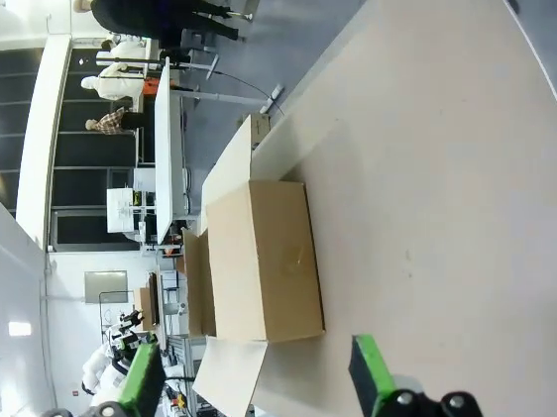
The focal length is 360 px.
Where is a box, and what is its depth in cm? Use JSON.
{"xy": [265, 282], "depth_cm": 51.5}
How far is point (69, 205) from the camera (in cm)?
553.7
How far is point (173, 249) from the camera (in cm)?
506.5
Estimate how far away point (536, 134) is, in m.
0.213
